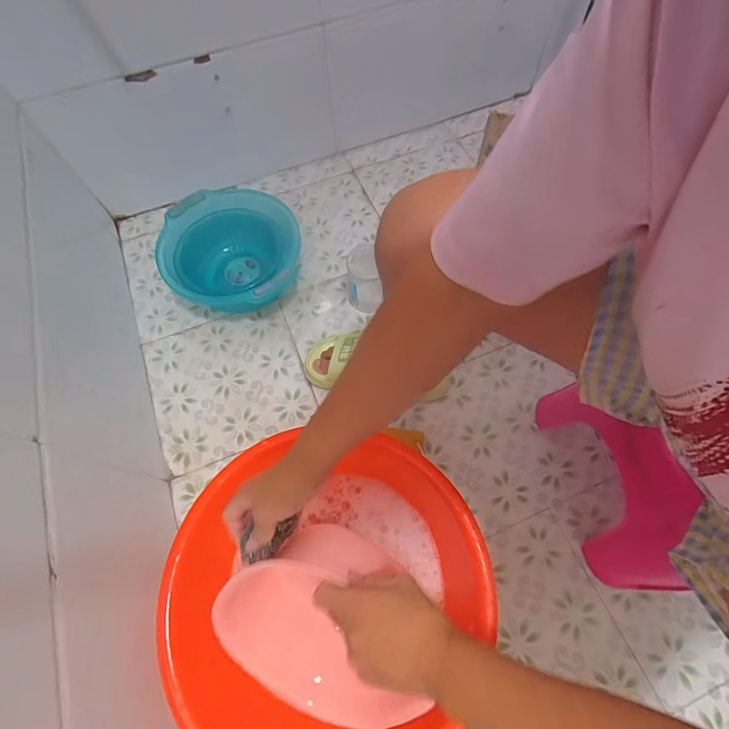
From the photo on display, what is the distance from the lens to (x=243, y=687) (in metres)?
0.447

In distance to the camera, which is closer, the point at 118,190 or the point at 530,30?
the point at 530,30

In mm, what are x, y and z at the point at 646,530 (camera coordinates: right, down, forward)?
(376, 221, 532)

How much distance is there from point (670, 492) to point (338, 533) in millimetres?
416

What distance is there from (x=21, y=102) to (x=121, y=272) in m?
0.359

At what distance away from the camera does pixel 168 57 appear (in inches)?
31.64

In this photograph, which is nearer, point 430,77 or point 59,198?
point 59,198

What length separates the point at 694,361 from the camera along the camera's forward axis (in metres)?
0.214

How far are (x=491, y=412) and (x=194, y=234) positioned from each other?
751 mm

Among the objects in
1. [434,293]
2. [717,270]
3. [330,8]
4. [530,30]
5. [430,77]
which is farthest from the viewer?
[430,77]

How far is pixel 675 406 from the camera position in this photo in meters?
0.249

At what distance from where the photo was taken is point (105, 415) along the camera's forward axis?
0.754 metres

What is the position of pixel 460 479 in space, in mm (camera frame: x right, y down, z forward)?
(172, 205, 711)

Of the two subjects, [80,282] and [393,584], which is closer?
[393,584]

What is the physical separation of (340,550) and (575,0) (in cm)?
132.9

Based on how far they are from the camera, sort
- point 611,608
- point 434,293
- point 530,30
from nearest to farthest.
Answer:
point 434,293 → point 611,608 → point 530,30

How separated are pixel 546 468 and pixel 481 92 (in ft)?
3.320

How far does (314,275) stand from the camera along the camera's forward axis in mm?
936

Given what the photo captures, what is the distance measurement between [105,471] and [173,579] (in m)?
0.315

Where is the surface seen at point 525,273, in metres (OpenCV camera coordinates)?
(0.099, -0.056, 0.247)

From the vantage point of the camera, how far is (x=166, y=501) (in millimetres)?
707

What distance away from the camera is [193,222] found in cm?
89.5

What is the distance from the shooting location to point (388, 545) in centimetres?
54.9
